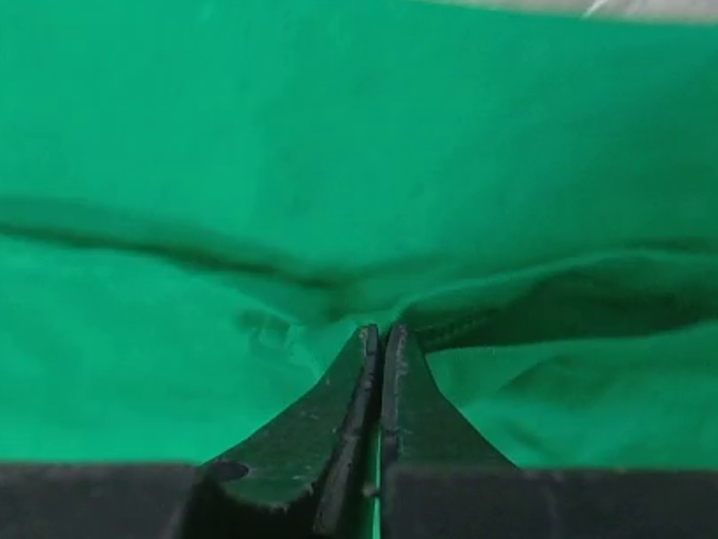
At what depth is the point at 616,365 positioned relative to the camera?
19.1 centimetres

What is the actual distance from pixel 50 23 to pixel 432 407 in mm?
166

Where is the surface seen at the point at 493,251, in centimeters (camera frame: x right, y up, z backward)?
(3.8, 0.5, -19.0)

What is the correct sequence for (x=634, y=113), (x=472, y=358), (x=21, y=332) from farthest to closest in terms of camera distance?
(x=21, y=332) > (x=472, y=358) > (x=634, y=113)

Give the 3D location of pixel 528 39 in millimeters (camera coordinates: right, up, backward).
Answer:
(44, 60, -176)

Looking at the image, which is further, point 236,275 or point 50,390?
point 50,390

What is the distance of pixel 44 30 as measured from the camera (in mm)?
200

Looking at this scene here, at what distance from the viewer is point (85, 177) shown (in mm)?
206

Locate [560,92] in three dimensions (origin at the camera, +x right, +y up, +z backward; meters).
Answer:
(0.053, 0.046, -0.177)

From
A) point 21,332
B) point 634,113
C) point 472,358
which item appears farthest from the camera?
point 21,332

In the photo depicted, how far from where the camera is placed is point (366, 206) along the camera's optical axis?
7.57 inches

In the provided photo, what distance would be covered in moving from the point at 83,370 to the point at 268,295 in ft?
0.230

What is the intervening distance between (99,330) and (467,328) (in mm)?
114

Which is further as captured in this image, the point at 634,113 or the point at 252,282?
the point at 252,282

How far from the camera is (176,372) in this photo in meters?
0.220

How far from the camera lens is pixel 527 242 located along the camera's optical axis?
189 mm

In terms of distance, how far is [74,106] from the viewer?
0.665 feet

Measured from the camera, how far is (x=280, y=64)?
0.190 meters

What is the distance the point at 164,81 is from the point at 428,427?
0.143m

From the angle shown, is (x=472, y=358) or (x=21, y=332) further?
(x=21, y=332)

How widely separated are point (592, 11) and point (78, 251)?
16.3 cm

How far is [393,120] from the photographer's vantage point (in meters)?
0.188

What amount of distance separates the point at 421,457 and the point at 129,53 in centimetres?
15.9
